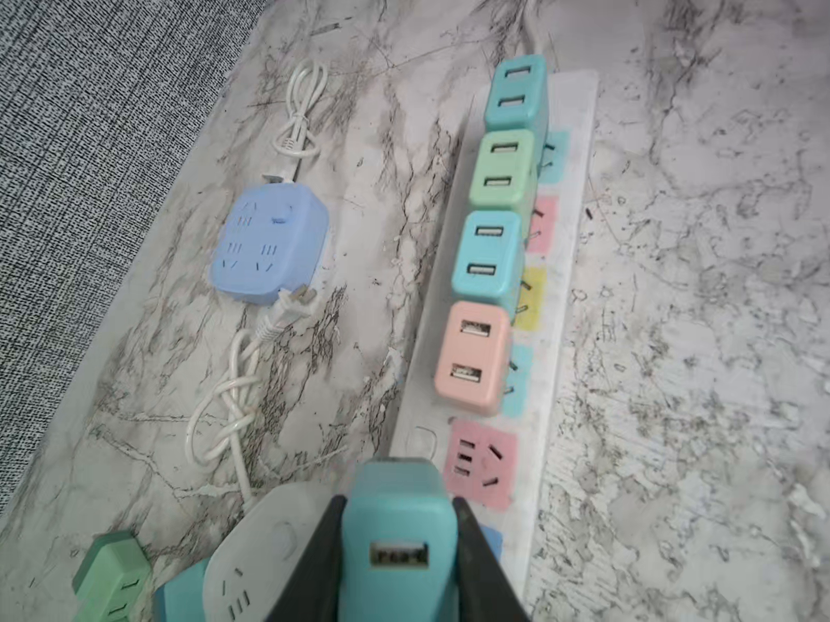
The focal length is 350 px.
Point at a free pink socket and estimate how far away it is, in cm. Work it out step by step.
Pixel: (472, 366)
Opposite edges: (464, 407), (486, 304)
Apparent size = √((486 - 464)² + (407 - 304)²) = 105 px
True size ≈ 4.0 cm
Depth = focal length · true size / apparent size = 350 · 4.0 / 105 = 13.3 cm
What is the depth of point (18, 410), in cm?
39.3
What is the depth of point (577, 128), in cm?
20.1
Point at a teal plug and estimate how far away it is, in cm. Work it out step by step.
Pixel: (486, 277)
Opposite edges: (482, 302), (499, 211)
Apparent size = √((499 - 482)² + (302 - 211)²) = 93 px
True size ≈ 4.0 cm
Depth = focal length · true size / apparent size = 350 · 4.0 / 93 = 15.1 cm
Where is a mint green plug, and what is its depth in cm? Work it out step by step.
Pixel: (112, 575)
Opposite edges: (80, 565), (138, 595)
Apparent size = √((138 - 80)² + (595 - 565)²) = 65 px
True size ≈ 4.6 cm
Depth = focal length · true size / apparent size = 350 · 4.6 / 65 = 24.8 cm
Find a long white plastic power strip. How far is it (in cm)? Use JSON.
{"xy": [427, 415], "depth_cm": 18.3}
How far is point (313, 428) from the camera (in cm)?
24.2
